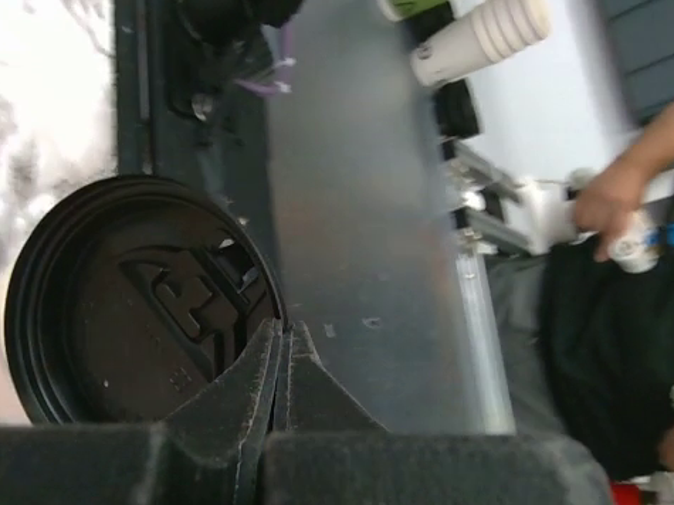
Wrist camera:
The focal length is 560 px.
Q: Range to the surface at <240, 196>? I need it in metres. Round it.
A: 0.47 m
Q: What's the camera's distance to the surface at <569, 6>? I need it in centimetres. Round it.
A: 201 cm
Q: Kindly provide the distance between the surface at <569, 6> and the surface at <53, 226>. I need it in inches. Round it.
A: 88 in
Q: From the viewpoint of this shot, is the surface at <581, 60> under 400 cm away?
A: Yes
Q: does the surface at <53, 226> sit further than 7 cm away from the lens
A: Yes
